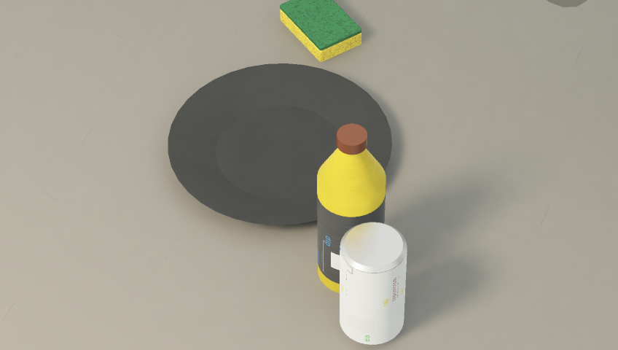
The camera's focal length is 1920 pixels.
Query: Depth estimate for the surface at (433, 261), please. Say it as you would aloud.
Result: two hundred four centimetres
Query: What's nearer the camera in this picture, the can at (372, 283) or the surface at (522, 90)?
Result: the can at (372, 283)
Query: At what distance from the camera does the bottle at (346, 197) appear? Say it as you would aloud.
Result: one hundred ninety centimetres
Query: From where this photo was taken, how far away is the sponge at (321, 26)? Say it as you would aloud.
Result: two hundred twenty-five centimetres
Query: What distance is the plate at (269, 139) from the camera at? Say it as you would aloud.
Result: two hundred fifteen centimetres
